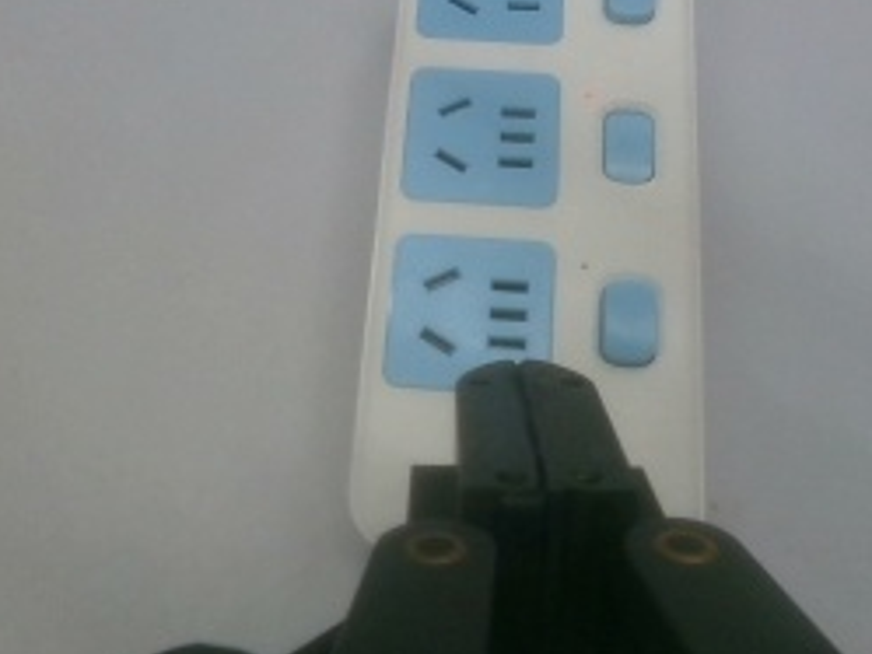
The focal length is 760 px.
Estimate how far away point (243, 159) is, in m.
0.200
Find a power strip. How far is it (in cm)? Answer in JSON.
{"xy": [537, 236], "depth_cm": 16.3}
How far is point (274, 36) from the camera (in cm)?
21.0
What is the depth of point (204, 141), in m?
0.202
